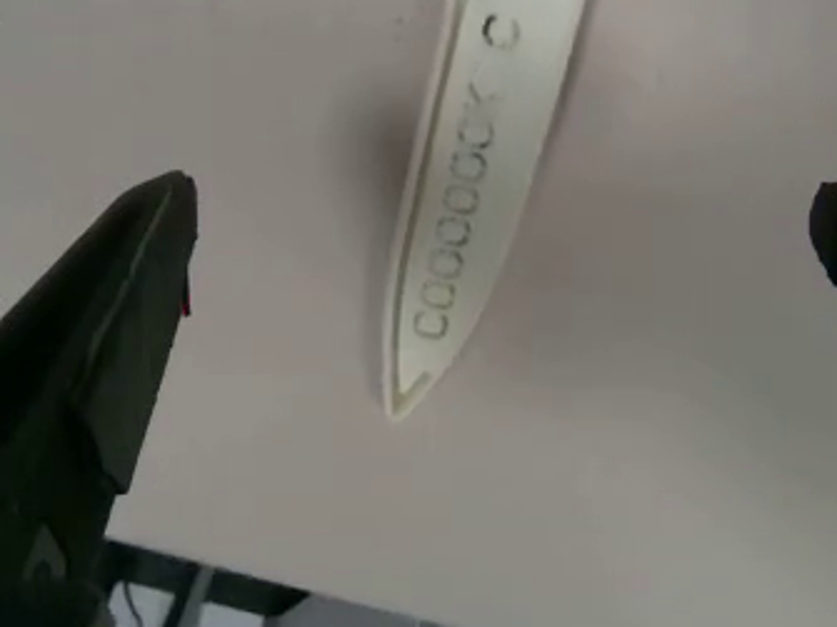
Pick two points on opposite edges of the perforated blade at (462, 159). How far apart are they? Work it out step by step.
Actual span ≈ 2.4 cm
Endpoints: (421, 149), (533, 177)
Apparent span = sqrt((533 - 421)^2 + (177 - 149)^2) = 115 px
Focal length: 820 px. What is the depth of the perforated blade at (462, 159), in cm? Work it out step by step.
Depth = focal length * actual span / apparent span = 820 * 2.4 / 115 = 17.1 cm
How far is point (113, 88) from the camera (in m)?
0.169
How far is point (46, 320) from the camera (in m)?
0.089
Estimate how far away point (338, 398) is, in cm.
18.1
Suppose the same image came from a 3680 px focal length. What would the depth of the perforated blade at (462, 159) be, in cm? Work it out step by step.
Depth = focal length * actual span / apparent span = 3680 * 2.4 / 115 = 76.8 cm
